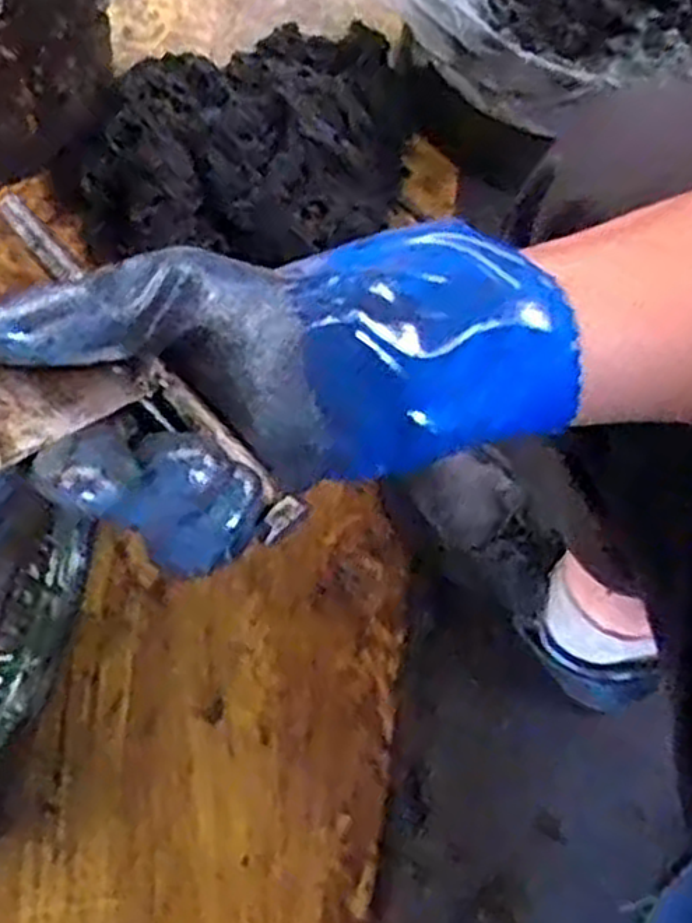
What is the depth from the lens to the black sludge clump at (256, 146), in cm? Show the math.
Opposite edges: (61, 199), (410, 114)
Physical size across the line of sight ≈ 34.0 cm
Size in pixels = √((410 − 61)² + (199 − 114)²) = 359 px
Focal length ≈ 1020 px
Depth = focal length × physical size / size in pixels = 1020 × 34.0 / 359 = 96.6 cm
